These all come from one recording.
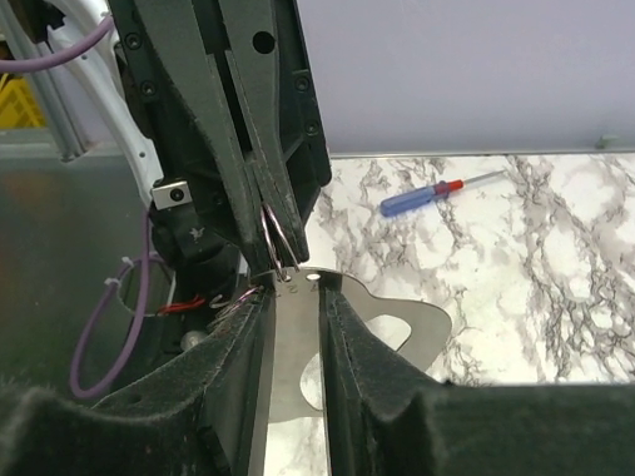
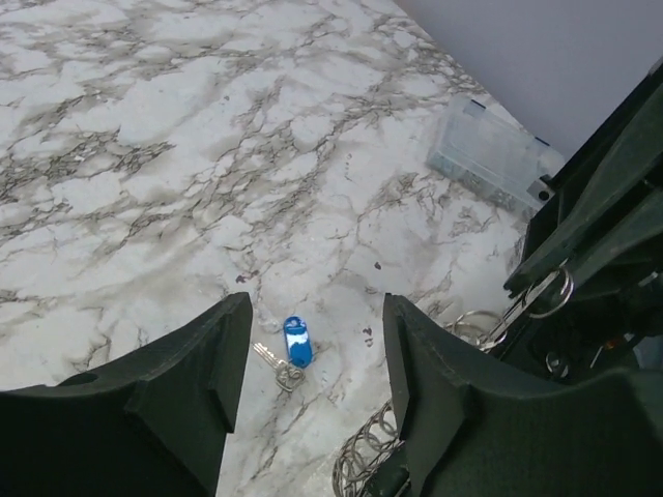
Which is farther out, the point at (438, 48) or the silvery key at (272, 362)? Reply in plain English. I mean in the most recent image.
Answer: Out of the point at (438, 48) and the silvery key at (272, 362), the one further from the camera is the point at (438, 48).
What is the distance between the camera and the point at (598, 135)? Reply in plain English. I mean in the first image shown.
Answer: The estimated depth of the point at (598, 135) from the camera is 0.784m.
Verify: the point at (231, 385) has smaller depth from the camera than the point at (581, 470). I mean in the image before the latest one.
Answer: no
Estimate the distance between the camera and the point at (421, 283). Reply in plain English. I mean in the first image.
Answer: The point at (421, 283) has a depth from the camera of 0.572m.
